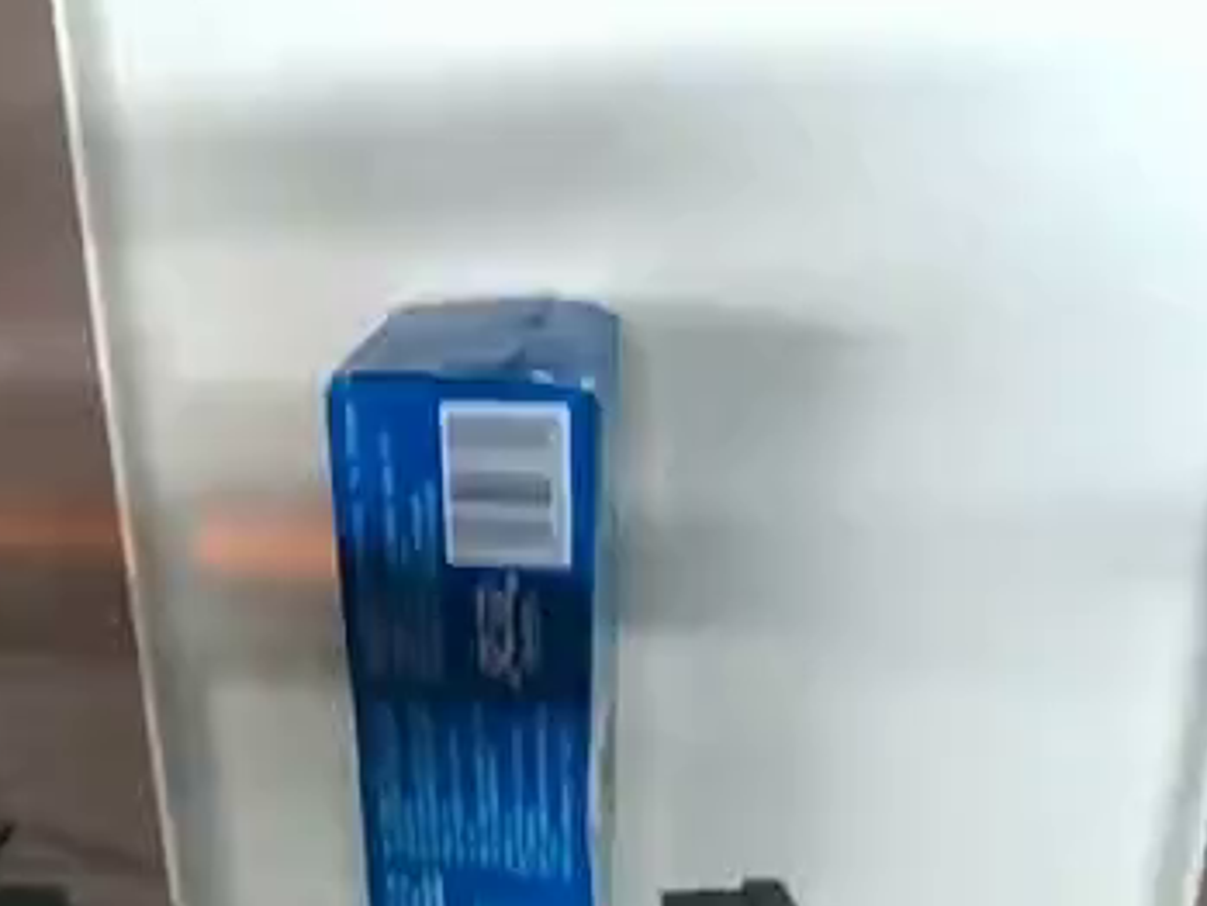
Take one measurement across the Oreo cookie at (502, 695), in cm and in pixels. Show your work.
Real size ≈ 5.2 cm
Opposite edges: (352, 692), (597, 697)
Size in pixels = √((597 − 352)² + (697 − 692)²) = 245 px
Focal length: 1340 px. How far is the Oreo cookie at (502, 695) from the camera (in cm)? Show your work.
Depth = focal length × real size / size in pixels = 1340 × 5.2 / 245 = 28.4 cm
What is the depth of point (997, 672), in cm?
31.9
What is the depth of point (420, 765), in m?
0.29
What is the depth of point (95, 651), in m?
0.38
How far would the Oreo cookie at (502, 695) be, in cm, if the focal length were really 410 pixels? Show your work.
Depth = focal length × real size / size in pixels = 410 × 5.2 / 245 = 8.7 cm
